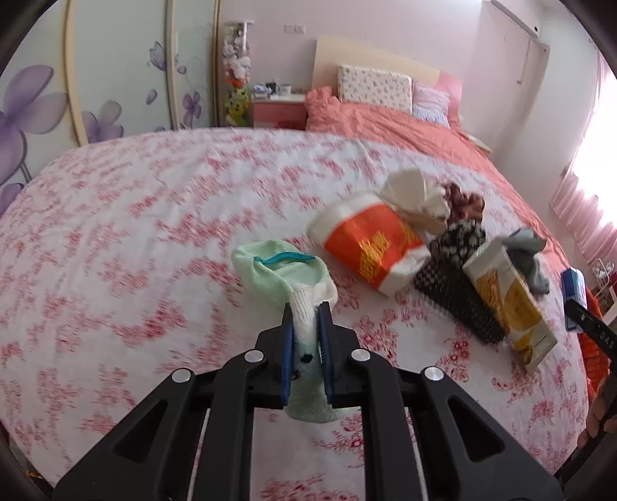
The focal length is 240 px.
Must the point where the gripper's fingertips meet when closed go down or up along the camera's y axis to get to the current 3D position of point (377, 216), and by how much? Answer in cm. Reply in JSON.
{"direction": "up", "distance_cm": 6.3}

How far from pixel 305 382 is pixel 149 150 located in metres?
0.428

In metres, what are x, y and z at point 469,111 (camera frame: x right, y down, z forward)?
(1.797, -1.557, 1.831)

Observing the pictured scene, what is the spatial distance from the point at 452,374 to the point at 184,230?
264 millimetres

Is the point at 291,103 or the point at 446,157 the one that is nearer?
the point at 446,157

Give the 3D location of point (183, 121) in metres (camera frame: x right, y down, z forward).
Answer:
(-0.859, -0.903, 1.310)

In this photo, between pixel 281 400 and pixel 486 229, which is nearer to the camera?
pixel 281 400

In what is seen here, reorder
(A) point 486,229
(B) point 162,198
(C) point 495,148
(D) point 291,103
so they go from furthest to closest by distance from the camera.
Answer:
(C) point 495,148
(D) point 291,103
(A) point 486,229
(B) point 162,198

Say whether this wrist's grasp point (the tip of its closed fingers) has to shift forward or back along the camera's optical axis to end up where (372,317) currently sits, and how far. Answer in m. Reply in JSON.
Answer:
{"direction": "forward", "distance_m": 0.038}

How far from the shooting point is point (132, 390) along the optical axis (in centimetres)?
10.5

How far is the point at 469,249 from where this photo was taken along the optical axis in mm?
174

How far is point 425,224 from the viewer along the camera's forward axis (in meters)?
0.200

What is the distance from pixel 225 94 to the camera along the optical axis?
1681 mm

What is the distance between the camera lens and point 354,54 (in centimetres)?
147.3

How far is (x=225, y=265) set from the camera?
0.184 m

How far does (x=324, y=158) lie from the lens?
32.9 cm

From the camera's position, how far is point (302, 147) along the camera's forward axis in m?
0.351

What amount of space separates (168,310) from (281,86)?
2117mm

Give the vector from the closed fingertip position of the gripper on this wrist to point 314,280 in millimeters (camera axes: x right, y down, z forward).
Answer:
(5, -18, 13)

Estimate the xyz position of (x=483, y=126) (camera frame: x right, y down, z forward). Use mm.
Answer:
(2083, -1481, 1934)

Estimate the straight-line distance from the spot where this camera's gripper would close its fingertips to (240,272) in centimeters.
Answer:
5.4

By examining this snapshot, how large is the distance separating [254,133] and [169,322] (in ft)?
1.150

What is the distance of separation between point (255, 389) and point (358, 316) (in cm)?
11.9

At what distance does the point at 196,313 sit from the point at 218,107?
7.643 ft

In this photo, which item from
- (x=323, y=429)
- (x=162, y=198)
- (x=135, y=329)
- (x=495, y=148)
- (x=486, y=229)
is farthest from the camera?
(x=495, y=148)

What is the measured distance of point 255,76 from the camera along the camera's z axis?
1.666 metres

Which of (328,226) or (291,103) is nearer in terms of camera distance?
(328,226)
